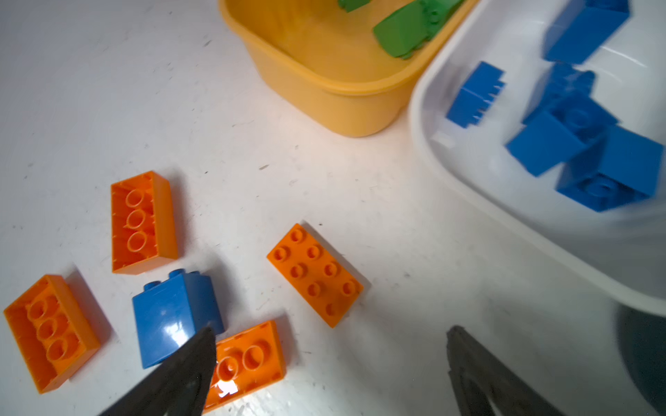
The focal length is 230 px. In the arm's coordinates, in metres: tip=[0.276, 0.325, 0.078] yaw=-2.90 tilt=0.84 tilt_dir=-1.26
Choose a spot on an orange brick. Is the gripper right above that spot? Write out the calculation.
Orange brick: at (324, 283)
Where the gripper would land: (336, 324)
Gap right in the image ≈ -0.008 m
Gap up in the image ≈ 0.023 m
Image right, in the arm's axes = (cos(yaw), sin(yaw)) = (cos(-2.90), sin(-2.90)) = (-0.971, -0.239)
Image up, in the arm's axes = (-sin(yaw), cos(yaw)) = (0.239, -0.971)
Move = gap right × image right + gap up × image up = -0.008 × (-0.971, -0.239) + 0.023 × (0.239, -0.971) = (0.013, -0.020) m
Target = tip + move = (0.276, 0.325) + (0.013, -0.020) = (0.289, 0.305) m
Length of the move = √(0.013² + (-0.020)²) = 0.024 m
Lined up (within 0.02 m)? 0.024 ≥ 0.02, so no
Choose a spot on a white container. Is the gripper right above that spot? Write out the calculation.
White container: at (560, 230)
Where the gripper would land: (336, 324)
Gap right in the image ≈ 0.158 m
Gap up in the image ≈ 0.055 m
Image right, in the arm's axes = (cos(yaw), sin(yaw)) = (cos(-2.90), sin(-2.90)) = (-0.971, -0.239)
Image up, in the arm's axes = (-sin(yaw), cos(yaw)) = (0.239, -0.971)
Move = gap right × image right + gap up × image up = 0.158 × (-0.971, -0.239) + 0.055 × (0.239, -0.971) = (-0.140, -0.091) m
Target = tip + move = (0.276, 0.325) + (-0.140, -0.091) = (0.136, 0.234) m
Length of the move = √((-0.140)² + (-0.091)²) = 0.167 m
Lined up (within 0.02 m)? 0.167 ≥ 0.02, so no
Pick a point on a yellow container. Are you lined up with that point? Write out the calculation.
Yellow container: at (322, 61)
Where the gripper would land: (336, 324)
Gap right in the image ≈ -0.011 m
Gap up in the image ≈ 0.215 m
Image right, in the arm's axes = (cos(yaw), sin(yaw)) = (cos(-2.90), sin(-2.90)) = (-0.971, -0.239)
Image up, in the arm's axes = (-sin(yaw), cos(yaw)) = (0.239, -0.971)
Move = gap right × image right + gap up × image up = -0.011 × (-0.971, -0.239) + 0.215 × (0.239, -0.971) = (0.062, -0.206) m
Target = tip + move = (0.276, 0.325) + (0.062, -0.206) = (0.338, 0.119) m
Length of the move = √(0.062² + (-0.206)²) = 0.215 m
Lined up (within 0.02 m)? 0.215 ≥ 0.02, so no
